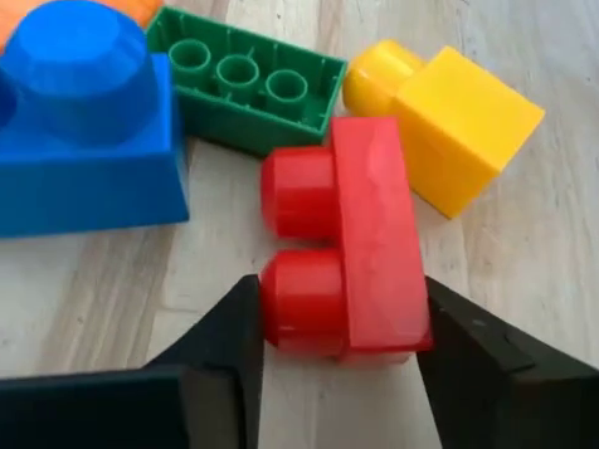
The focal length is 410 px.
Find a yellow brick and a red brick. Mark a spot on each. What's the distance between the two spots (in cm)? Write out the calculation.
Yellow brick: pixel (448, 110), depth ~ 11.6 cm
Red brick: pixel (344, 235), depth ~ 9.6 cm
Offset across the image ~ 4.8 cm
Depth offset = 11.6 - 9.6 = 2.0 cm
Distance = sqrt(offset across the image**2 + depth offset**2) = sqrt(4.8**2 + 2.0**2) = 5.2 cm
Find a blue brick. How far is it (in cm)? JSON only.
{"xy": [34, 122], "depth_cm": 9.0}
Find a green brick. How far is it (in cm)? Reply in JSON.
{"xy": [242, 78], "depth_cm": 12.9}
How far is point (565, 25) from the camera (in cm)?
18.8
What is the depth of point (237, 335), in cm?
7.2
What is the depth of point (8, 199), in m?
0.10
